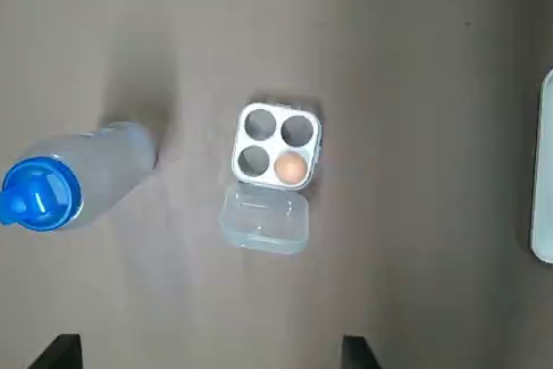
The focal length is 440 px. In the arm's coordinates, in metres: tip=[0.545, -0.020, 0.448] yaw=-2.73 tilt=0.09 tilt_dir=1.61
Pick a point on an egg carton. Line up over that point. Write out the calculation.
Egg carton: pixel (273, 131)
Where the gripper would land: (248, 168)
Gap right in the image ~ 0.031 m
Gap up in the image ~ 0.048 m
Image right, in the arm's axes = (cos(yaw), sin(yaw)) = (cos(-2.73), sin(-2.73)) = (-0.916, -0.400)
Image up, in the arm's axes = (-sin(yaw), cos(yaw)) = (0.400, -0.916)
Move = gap right * image right + gap up * image up = 0.031 * (-0.916, -0.400) + 0.048 * (0.400, -0.916) = (-0.009, -0.056) m
Target = tip + move = (0.545, -0.020) + (-0.009, -0.056) = (0.536, -0.076) m
Distance to move = sqrt((-0.009)**2 + (-0.056)**2) = 0.057 m
Already lined up (within 0.02 m)? 0.057 >= 0.02, so no
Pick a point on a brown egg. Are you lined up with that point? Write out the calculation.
Brown egg: pixel (290, 167)
Where the gripper would land: (248, 168)
Gap right in the image ~ 0.052 m
Gap up in the image ~ 0.005 m
Image right, in the arm's axes = (cos(yaw), sin(yaw)) = (cos(-2.73), sin(-2.73)) = (-0.916, -0.400)
Image up, in the arm's axes = (-sin(yaw), cos(yaw)) = (0.400, -0.916)
Move = gap right * image right + gap up * image up = 0.052 * (-0.916, -0.400) + 0.005 * (0.400, -0.916) = (-0.046, -0.025) m
Target = tip + move = (0.545, -0.020) + (-0.046, -0.025) = (0.499, -0.045) m
Distance to move = sqrt((-0.046)**2 + (-0.025)**2) = 0.052 m
Lined up (within 0.02 m)? 0.052 >= 0.02, so no
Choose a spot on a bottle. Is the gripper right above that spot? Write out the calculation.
Bottle: pixel (68, 178)
Where the gripper would land: (248, 168)
Gap right in the image ~ -0.145 m
Gap up in the image ~ 0.022 m (as if seen from straight overhead; perspective puts the point's pixel below the landing spot)
Image right, in the arm's axes = (cos(yaw), sin(yaw)) = (cos(-2.73), sin(-2.73)) = (-0.916, -0.400)
Image up, in the arm's axes = (-sin(yaw), cos(yaw)) = (0.400, -0.916)
Move = gap right * image right + gap up * image up = -0.145 * (-0.916, -0.400) + 0.022 * (0.400, -0.916) = (0.142, 0.038) m
Target = tip + move = (0.545, -0.020) + (0.142, 0.038) = (0.687, 0.018) m
Distance to move = sqrt(0.142**2 + 0.038**2) = 0.147 m
Lined up (within 0.02 m)? 0.147 >= 0.02, so no
